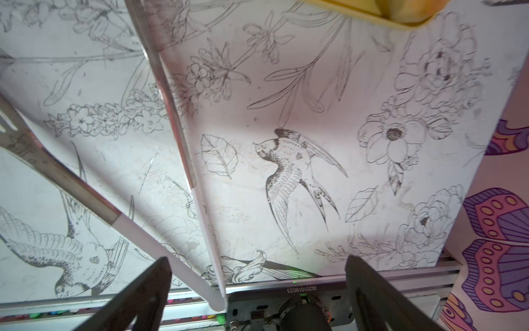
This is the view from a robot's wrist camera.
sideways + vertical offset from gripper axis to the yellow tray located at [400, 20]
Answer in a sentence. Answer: The sideways and vertical offset from the gripper's axis to the yellow tray located at [400, 20] is 0.125 metres to the right and 0.120 metres up.
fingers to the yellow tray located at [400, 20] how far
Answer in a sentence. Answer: The straight-line distance between the gripper tips and the yellow tray located at [400, 20] is 0.223 metres.
